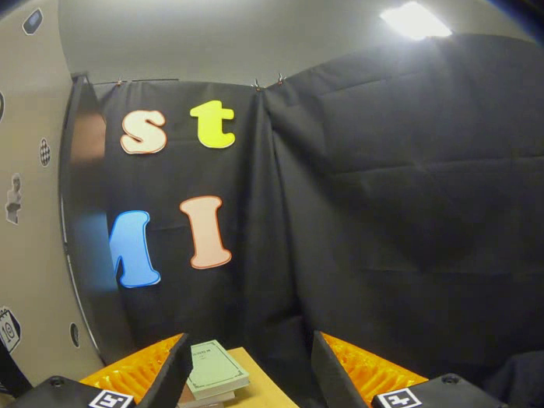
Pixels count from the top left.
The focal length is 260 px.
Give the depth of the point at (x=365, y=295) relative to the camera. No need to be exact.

69 cm.

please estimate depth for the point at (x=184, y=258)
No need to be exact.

77 cm.

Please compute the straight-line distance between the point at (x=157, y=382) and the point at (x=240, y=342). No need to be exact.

91 cm.

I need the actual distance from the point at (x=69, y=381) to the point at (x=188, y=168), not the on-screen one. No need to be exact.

87 cm.

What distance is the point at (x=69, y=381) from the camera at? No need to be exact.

5 cm.

